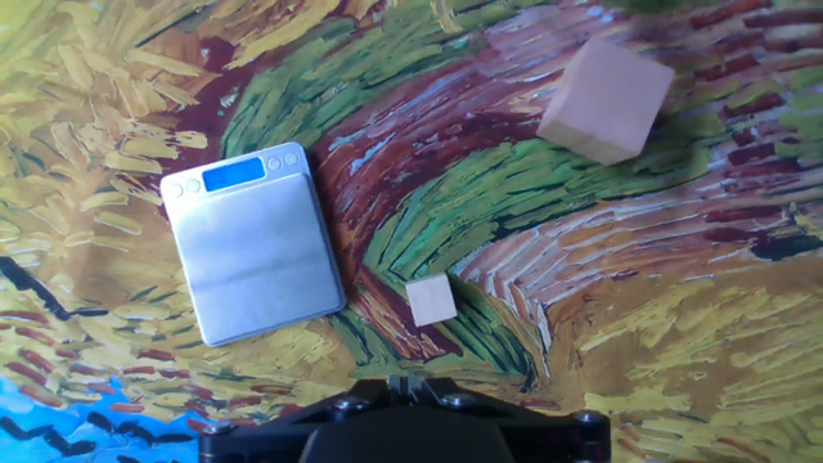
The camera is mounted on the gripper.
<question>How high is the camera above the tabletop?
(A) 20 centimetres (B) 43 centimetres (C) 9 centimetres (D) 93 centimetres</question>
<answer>(B)</answer>
